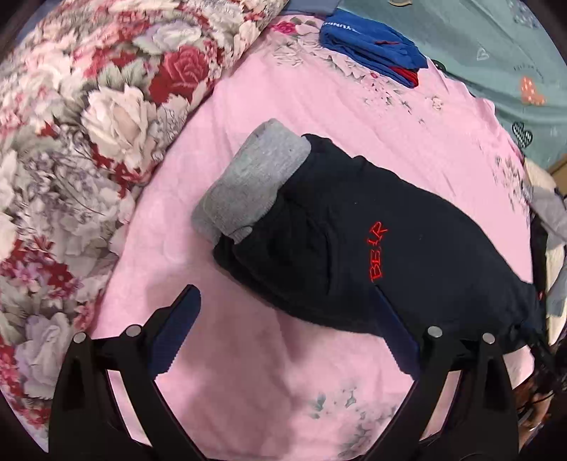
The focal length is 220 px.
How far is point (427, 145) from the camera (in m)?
0.274
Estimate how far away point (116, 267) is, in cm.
14.0
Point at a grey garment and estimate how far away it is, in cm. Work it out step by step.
Pixel: (272, 153)
Edge pixels: (227, 166), (274, 202)
Apparent size = √((274 − 227)² + (202 − 166)²) = 59 px
Actual size ≈ 3.9 cm
Distance from the camera = focal length × actual size / apparent size = 220 × 3.9 / 59 = 14.5 cm
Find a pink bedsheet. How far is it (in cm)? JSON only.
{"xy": [258, 383], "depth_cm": 13.0}
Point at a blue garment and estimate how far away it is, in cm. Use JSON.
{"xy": [369, 51], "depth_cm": 27.6}
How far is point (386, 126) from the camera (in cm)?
26.5
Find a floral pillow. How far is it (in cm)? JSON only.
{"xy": [127, 71], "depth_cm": 10.2}
